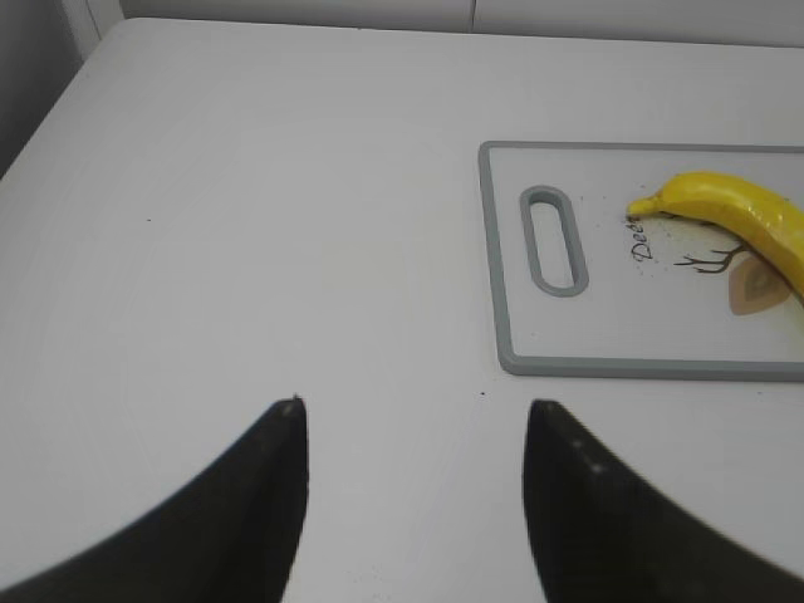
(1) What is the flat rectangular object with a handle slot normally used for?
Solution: Chopping food on
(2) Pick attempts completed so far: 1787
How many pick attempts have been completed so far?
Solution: 1787 pick attempts have been completed so far.
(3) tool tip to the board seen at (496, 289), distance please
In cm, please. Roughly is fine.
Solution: 31 centimeters
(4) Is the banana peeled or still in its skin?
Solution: The banana is still in its skin.
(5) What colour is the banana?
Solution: Yellow
